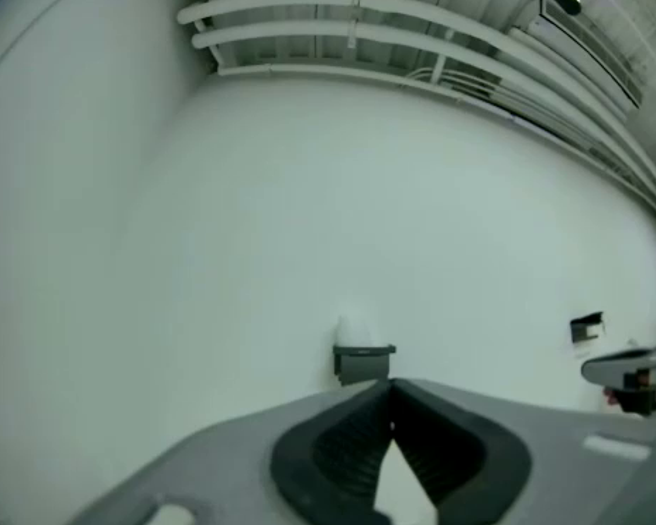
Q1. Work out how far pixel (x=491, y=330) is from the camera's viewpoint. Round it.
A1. 68cm

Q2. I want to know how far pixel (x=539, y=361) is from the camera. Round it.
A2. 60cm

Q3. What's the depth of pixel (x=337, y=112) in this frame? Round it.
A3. 110cm

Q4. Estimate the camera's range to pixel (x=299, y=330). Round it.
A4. 73cm

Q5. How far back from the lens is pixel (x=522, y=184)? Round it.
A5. 92cm

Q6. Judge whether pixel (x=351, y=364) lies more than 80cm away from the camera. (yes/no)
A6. no

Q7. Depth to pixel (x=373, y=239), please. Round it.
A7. 83cm

